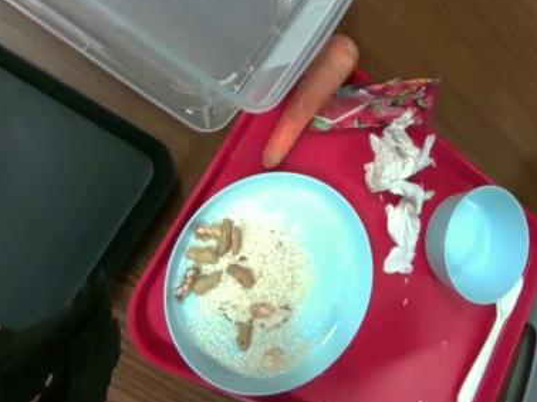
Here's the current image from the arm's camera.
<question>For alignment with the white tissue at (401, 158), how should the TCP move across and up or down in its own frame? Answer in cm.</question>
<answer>6.2 to the right and 12.6 down</answer>
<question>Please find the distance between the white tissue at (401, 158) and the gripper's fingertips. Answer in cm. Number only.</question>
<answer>36.1</answer>
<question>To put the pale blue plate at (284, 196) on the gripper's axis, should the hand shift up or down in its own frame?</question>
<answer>down</answer>
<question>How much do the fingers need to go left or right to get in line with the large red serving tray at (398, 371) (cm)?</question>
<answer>6.2 to the right</answer>
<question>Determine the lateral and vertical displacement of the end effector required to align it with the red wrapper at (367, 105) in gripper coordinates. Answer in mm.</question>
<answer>28 to the right and 76 down</answer>
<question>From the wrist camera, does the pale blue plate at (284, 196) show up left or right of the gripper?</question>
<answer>left</answer>
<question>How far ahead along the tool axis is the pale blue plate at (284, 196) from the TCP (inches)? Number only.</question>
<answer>10.9</answer>
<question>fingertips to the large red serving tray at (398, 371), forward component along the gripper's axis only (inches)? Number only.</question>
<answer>9.9</answer>
